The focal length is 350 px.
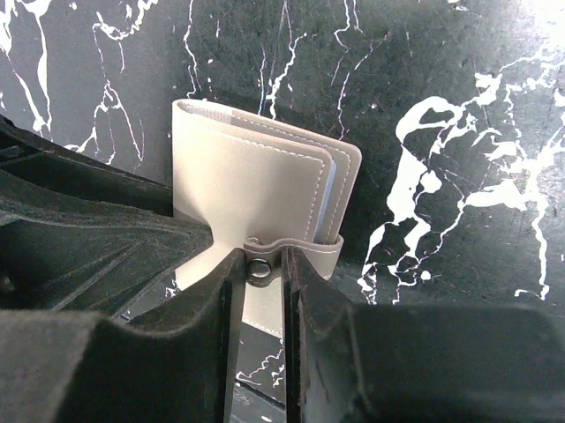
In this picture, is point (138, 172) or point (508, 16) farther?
point (138, 172)

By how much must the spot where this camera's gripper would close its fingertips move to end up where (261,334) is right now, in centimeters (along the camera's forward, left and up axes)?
(6.3, 0.5, -5.6)

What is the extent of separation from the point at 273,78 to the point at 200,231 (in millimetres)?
72

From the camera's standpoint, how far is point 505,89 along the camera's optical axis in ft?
0.36

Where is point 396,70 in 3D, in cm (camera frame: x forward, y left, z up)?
(11.9, -3.9, 4.9)

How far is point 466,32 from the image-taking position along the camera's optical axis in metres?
0.11

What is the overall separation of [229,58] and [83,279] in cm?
10.3

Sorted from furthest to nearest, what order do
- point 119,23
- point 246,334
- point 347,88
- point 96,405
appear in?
point 246,334 > point 119,23 > point 347,88 > point 96,405

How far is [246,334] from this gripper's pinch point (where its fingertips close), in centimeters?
9.1

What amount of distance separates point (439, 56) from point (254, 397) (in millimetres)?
242

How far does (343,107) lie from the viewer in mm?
131

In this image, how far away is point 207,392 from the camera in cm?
6.5

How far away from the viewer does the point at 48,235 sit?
0.11 m

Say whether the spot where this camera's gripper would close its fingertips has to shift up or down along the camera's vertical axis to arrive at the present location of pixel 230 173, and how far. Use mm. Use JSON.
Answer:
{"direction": "up", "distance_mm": 34}

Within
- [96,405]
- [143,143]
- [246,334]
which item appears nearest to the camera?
[96,405]

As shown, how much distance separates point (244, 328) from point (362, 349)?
0.20m

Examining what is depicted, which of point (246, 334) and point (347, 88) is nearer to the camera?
point (347, 88)

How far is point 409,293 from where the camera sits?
15.7 centimetres

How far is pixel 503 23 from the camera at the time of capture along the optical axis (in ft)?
0.33

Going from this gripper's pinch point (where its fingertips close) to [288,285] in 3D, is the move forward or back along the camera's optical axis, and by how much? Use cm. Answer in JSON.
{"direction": "back", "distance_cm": 5.1}

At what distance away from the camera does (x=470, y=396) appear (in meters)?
0.03

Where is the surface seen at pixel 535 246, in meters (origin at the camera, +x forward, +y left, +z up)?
(0.127, -0.093, -0.012)

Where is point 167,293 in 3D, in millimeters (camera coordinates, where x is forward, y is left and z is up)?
(230, 77, -53)

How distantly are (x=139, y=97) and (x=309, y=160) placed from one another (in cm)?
9.5

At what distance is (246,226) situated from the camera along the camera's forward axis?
0.495 feet

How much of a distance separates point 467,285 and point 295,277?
0.08 m
